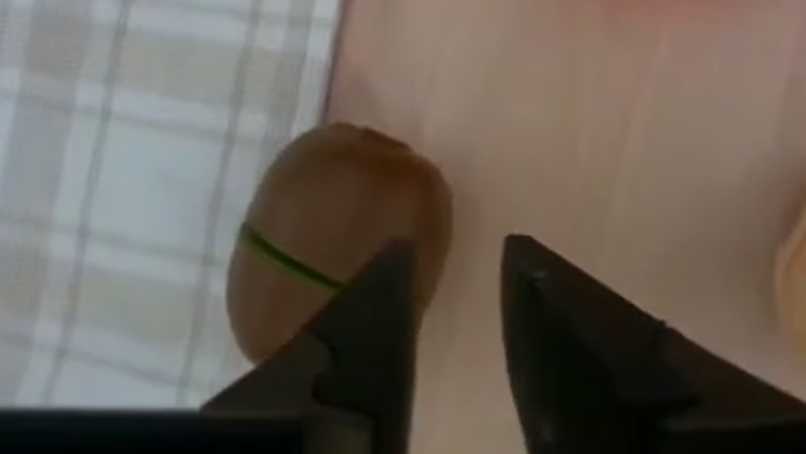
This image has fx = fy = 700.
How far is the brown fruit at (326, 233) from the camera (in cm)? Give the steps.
Actual size ≈ 5.2 cm
Edges: (231, 260), (448, 200)
Size in pixels = sqrt((448 - 231)^2 + (260 - 200)^2) = 225 px
Depth = focal length * actual size / size in pixels = 700 * 5.2 / 225 = 16.2 cm
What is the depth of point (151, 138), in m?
0.19
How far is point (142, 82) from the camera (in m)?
0.20
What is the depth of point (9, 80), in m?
0.20
